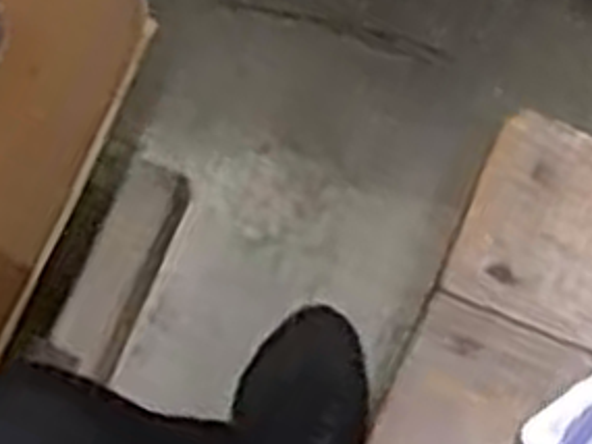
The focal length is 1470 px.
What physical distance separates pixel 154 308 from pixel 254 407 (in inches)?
4.26

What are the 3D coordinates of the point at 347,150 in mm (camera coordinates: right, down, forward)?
(38, -52, 1088)

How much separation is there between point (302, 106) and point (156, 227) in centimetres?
14.2

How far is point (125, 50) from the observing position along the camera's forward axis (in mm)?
801

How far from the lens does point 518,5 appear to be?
108.1 cm

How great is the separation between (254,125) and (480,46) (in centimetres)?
17.6

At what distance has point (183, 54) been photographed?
1085 mm

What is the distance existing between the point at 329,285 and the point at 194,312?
9.6cm

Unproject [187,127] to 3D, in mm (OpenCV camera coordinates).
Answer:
(-77, -68, 1084)

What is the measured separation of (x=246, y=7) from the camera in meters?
1.096

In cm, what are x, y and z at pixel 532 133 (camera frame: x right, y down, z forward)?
(9.4, -3.5, 58.3)

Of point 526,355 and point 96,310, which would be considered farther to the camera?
point 96,310

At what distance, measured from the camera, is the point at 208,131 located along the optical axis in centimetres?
108.5

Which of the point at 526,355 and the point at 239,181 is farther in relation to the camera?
the point at 239,181

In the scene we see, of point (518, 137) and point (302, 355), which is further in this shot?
point (302, 355)

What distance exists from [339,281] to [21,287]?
1.038 feet

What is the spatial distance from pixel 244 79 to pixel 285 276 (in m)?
0.151

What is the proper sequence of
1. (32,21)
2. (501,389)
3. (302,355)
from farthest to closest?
(302,355), (32,21), (501,389)

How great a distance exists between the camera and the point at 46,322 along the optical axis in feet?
3.366

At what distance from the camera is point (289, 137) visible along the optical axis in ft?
3.571

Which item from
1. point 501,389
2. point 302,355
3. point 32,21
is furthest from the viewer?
point 302,355

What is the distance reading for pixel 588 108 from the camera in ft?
3.513

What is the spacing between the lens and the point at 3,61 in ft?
2.264
